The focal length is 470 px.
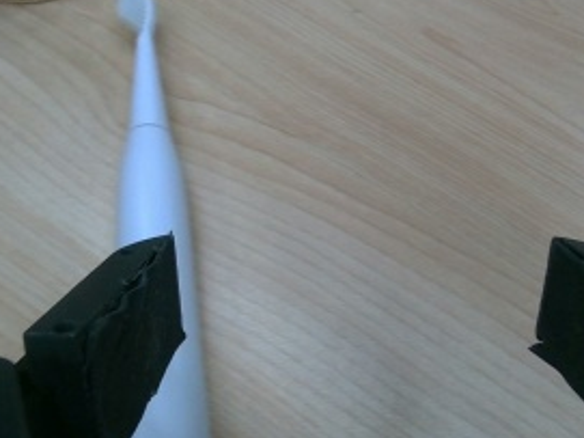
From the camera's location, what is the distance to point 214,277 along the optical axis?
169mm

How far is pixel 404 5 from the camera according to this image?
238 millimetres

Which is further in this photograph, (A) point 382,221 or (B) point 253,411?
(A) point 382,221

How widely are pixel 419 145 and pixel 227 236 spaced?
0.089 m

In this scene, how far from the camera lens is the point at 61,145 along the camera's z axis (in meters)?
0.194

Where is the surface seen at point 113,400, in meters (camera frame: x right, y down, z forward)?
(-0.026, 0.027, 0.070)

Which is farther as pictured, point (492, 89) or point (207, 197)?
point (492, 89)

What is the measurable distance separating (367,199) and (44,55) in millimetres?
158

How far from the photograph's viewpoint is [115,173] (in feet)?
0.618

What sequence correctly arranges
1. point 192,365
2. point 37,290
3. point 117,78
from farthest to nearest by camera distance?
point 117,78 → point 37,290 → point 192,365

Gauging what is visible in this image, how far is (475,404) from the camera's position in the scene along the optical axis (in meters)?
0.150

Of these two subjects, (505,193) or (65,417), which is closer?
(65,417)

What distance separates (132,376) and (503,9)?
25.1 cm

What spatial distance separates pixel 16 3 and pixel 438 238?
22.3cm

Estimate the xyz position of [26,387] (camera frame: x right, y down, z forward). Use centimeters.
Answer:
(-3.7, 2.3, 6.6)

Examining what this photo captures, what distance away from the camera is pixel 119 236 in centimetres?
16.1

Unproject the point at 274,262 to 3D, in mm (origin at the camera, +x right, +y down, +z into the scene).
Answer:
(-6, 16, 172)

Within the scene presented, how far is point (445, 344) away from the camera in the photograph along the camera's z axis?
0.159 metres

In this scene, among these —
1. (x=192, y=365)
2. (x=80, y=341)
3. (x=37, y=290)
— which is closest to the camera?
(x=80, y=341)

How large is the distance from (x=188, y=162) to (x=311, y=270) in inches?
2.63

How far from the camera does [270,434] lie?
5.72 inches

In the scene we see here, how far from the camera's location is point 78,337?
0.064 meters

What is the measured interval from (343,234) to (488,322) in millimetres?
61
